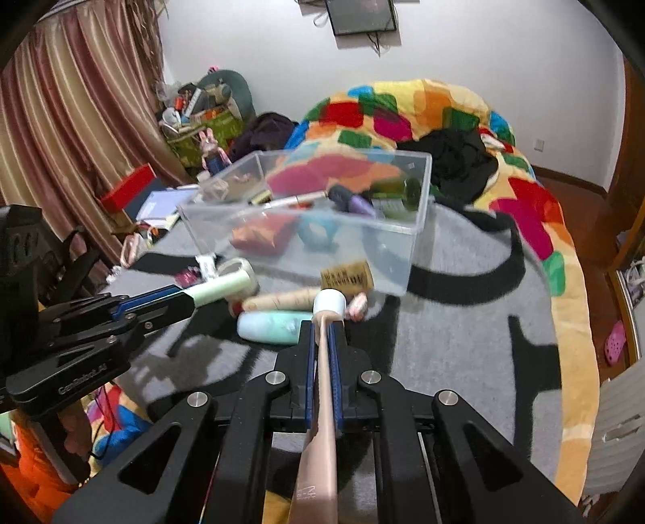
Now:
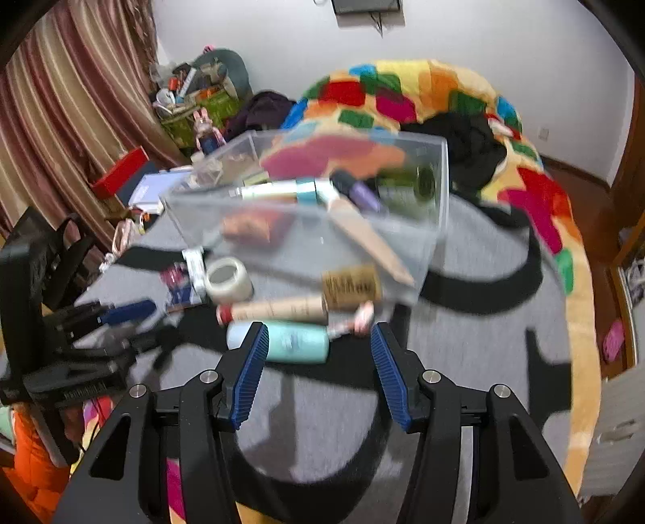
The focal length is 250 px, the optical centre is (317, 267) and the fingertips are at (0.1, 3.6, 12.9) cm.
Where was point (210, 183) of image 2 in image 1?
[216, 200]
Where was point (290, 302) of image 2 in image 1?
[293, 294]
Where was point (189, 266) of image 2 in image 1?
[202, 269]
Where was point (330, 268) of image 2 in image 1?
[328, 266]
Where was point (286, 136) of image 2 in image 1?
[289, 157]
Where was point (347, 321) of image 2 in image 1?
[343, 309]
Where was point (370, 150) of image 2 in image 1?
[367, 168]
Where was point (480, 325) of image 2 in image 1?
[464, 313]
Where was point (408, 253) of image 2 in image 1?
[396, 252]
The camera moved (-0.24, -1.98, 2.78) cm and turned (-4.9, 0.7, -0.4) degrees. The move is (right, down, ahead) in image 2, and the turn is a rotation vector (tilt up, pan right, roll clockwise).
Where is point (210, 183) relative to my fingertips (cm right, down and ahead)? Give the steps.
Same point in image 1: (216, 200)
Lens distortion: too large to triangulate
Depth by eye ≈ 26.4 cm
Right of the camera ≈ -12.6 cm
Down from the camera ≈ -10.0 cm
Offset = (right, down, depth) − fingertips = (-12.6, -10.0, 26.4) − (0.1, 3.6, 12.9) = (-12.7, -13.6, 13.5) cm
Between the fingers? no
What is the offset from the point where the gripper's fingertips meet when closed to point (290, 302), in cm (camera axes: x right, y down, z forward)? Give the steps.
Same point in image 1: (293, 294)
Lens distortion: small
With the camera's turn undone = (293, 294) rotated by (4.9, -0.7, 0.4) degrees = (290, 272)
Disparity in y = 272 − 302 = -30 px
Pixels from centre = 272 − 267 = 5 px
Depth = (focal length × move down − pixels from centre × move ahead) / disparity = (250 × (-1.98) − 5 × 2.78) / (-30) = (-495 − 13.9) / (-30) = -508.9 / (-30) = 17.0 cm
Right of the camera = (x − centre x) × depth / focal length = (290 − 317) × 17.0 / 250 = -1.8 cm
Down from the camera = (y − centre y) × depth / focal length = (302 − 267) × 17.0 / 250 = 2.4 cm
Offset = (right, down, depth) − fingertips = (-1.8, 2.4, 17.0) − (0.1, 3.6, 12.9) = (-1.9, -1.2, 4.1) cm
Between the fingers? no
